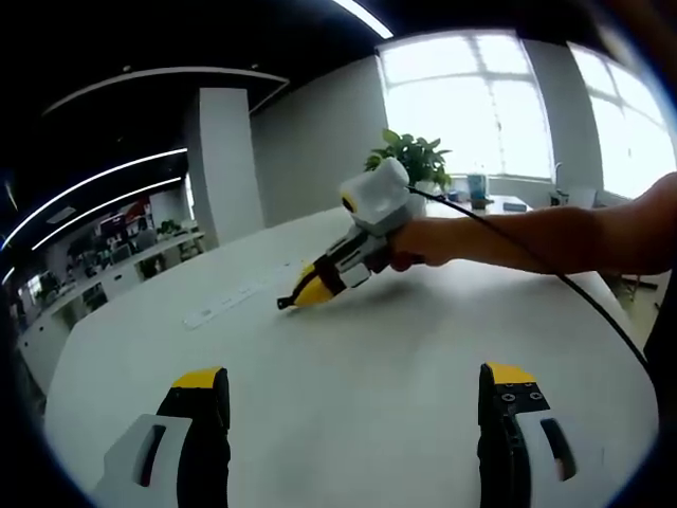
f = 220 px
> distance from camera to point (269, 193)? Report lengths in meters. Round it.
3.3 m
> Who's closer to the camera, point (335, 122) or point (374, 74)?
point (374, 74)
> What's the depth of point (458, 294) in this frame? Report lengths in meters. Round it.
0.3 m
> Need depth of point (475, 100) from the camera. Report lengths in meters. Round it.
1.5 m
> What's the straight distance from point (458, 294) over to point (269, 193)? Report lengths in meters. Round it.
3.6 m
> How far does point (438, 169) lie from the point of view of this shot? Report lengths in meters. Round it.
0.8 m
> Tell me how far it is between point (303, 414) and point (475, 100). Report lengths in meters. Round it.
2.6 m
> What is the Euclidean distance between point (374, 74) and point (438, 169)? Report lengths in meters. Round it.
2.1 m
